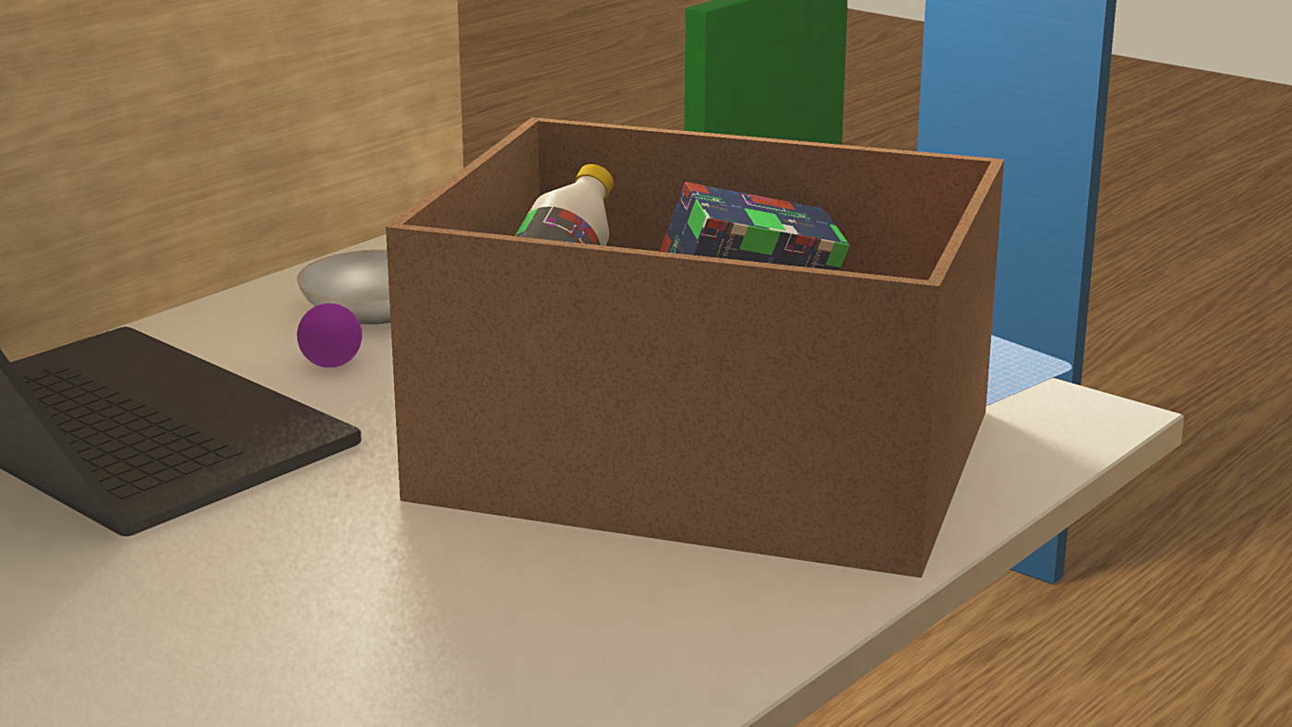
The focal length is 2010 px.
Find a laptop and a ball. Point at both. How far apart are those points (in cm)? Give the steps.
Laptop: pixel (149, 429), depth ≈ 161.8 cm
Ball: pixel (329, 335), depth ≈ 173.5 cm
Gap across the image ≈ 14.8 cm
Depth gap = 173.5 - 161.8 = 11.7 cm
Straight-line distance = √(gap across the image² + depth gap²) = √(14.8² + 11.7²) = 18.9 cm
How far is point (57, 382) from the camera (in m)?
1.708
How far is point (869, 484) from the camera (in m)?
1.403
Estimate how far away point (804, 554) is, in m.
1.440
